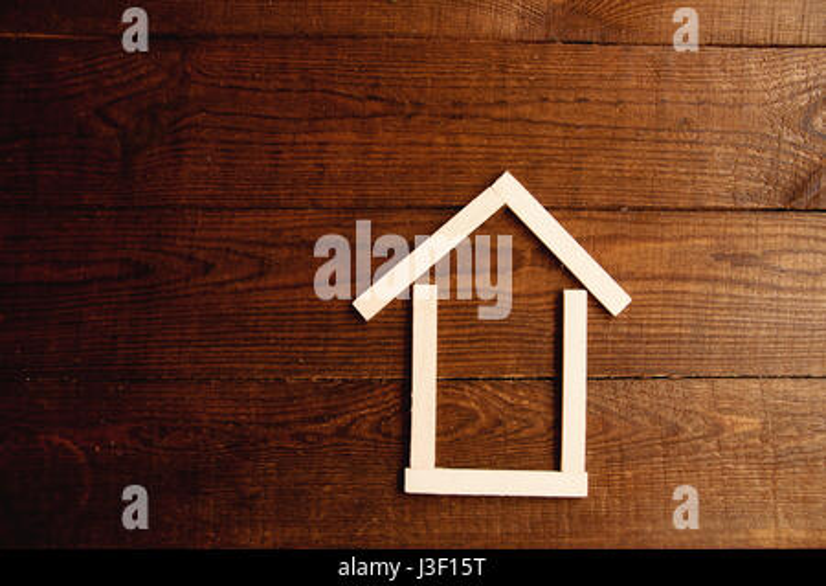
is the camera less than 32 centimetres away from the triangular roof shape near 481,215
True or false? False.
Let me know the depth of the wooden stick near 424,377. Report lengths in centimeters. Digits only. 45.2
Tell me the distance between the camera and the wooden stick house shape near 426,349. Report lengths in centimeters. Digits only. 45.3
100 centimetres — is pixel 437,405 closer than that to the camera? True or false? True.
